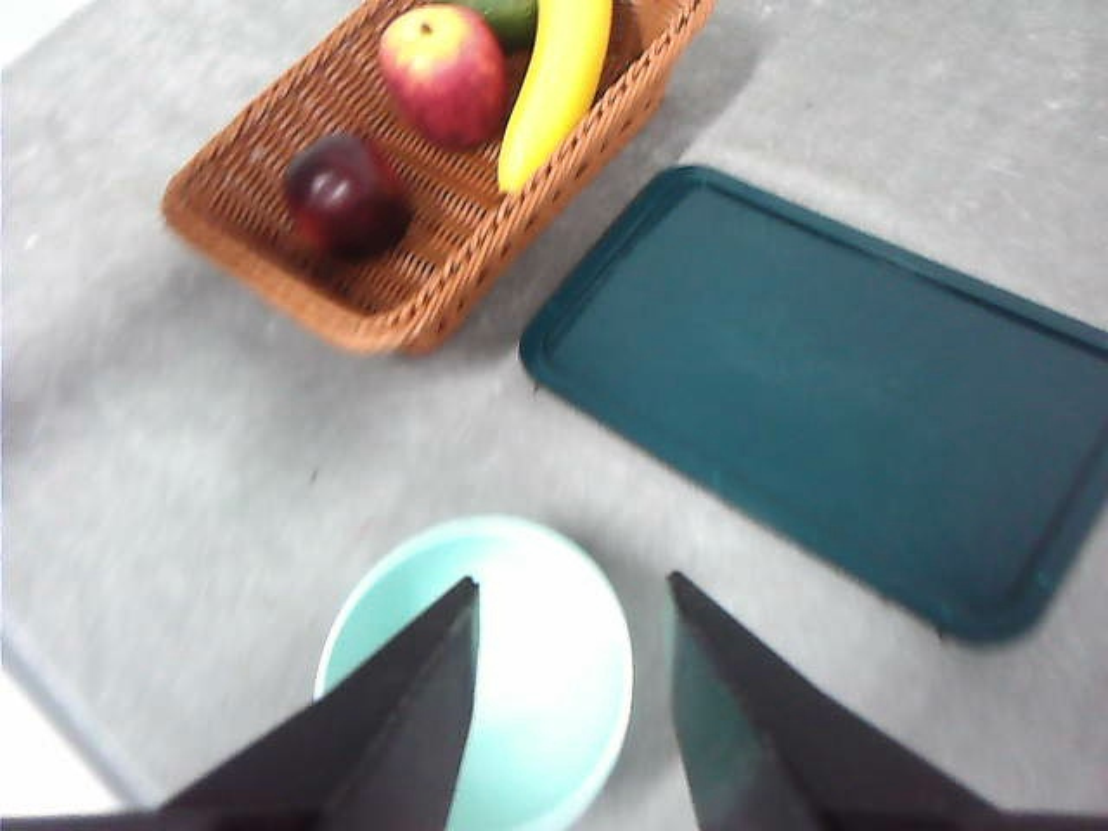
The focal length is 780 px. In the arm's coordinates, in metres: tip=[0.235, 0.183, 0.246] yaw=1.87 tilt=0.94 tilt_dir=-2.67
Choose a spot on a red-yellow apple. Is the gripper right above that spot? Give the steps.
Red-yellow apple: at (442, 71)
Spot straight below the gripper: (691, 777)
Offset right in the picture ≈ -0.102 m
Offset up in the picture ≈ 0.341 m
Picture right, in the arm's axes = (cos(yaw), sin(yaw)) = (cos(1.87), sin(1.87)) = (-0.295, 0.956)
Picture up, in the arm's axes = (-sin(yaw), cos(yaw)) = (-0.956, -0.295)
Move = offset right × picture right + offset up × picture up = -0.102 × (-0.295, 0.956) + 0.341 × (-0.956, -0.295) = (-0.296, -0.198) m
Target = tip + move = (0.235, 0.183) + (-0.296, -0.198) = (-0.061, -0.015) m
Distance to move = √((-0.296)² + (-0.198)²) = 0.356 m
Lined up (within 0.02 m)? 0.356 ≥ 0.02, so no
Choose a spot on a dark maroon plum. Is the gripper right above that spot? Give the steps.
Dark maroon plum: at (347, 194)
Spot straight below the gripper: (691, 777)
Offset right in the picture ≈ -0.152 m
Offset up in the picture ≈ 0.271 m
Picture right, in the arm's axes = (cos(yaw), sin(yaw)) = (cos(1.87), sin(1.87)) = (-0.295, 0.956)
Picture up, in the arm's axes = (-sin(yaw), cos(yaw)) = (-0.956, -0.295)
Move = offset right × picture right + offset up × picture up = -0.152 × (-0.295, 0.956) + 0.271 × (-0.956, -0.295) = (-0.214, -0.225) m
Target = tip + move = (0.235, 0.183) + (-0.214, -0.225) = (0.021, -0.042) m
Distance to move = √((-0.214)² + (-0.225)²) = 0.311 m
Lined up (within 0.02 m)? 0.311 ≥ 0.02, so no
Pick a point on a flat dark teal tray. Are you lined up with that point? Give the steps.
Flat dark teal tray: at (831, 392)
Spot straight below the gripper: (691, 777)
Offset right in the picture ≈ 0.079 m
Offset up in the picture ≈ 0.164 m
Picture right, in the arm's axes = (cos(yaw), sin(yaw)) = (cos(1.87), sin(1.87)) = (-0.295, 0.956)
Picture up, in the arm's axes = (-sin(yaw), cos(yaw)) = (-0.956, -0.295)
Move = offset right × picture right + offset up × picture up = 0.079 × (-0.295, 0.956) + 0.164 × (-0.956, -0.295) = (-0.180, 0.027) m
Target = tip + move = (0.235, 0.183) + (-0.180, 0.027) = (0.055, 0.210) m
Distance to move = √((-0.180)² + 0.027²) = 0.182 m
Lined up (within 0.02 m)? 0.182 ≥ 0.02, so no
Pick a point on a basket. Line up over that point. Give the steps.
Basket: at (260, 217)
Spot straight below the gripper: (691, 777)
Offset right in the picture ≈ -0.227 m
Offset up in the picture ≈ 0.299 m
Picture right, in the arm's axes = (cos(yaw), sin(yaw)) = (cos(1.87), sin(1.87)) = (-0.295, 0.956)
Picture up, in the arm's axes = (-sin(yaw), cos(yaw)) = (-0.956, -0.295)
Move = offset right × picture right + offset up × picture up = -0.227 × (-0.295, 0.956) + 0.299 × (-0.956, -0.295) = (-0.219, -0.305) m
Target = tip + move = (0.235, 0.183) + (-0.219, -0.305) = (0.016, -0.122) m
Distance to move = √((-0.219)² + (-0.305)²) = 0.375 m
Already lined up (within 0.02 m)? 0.375 ≥ 0.02, so no
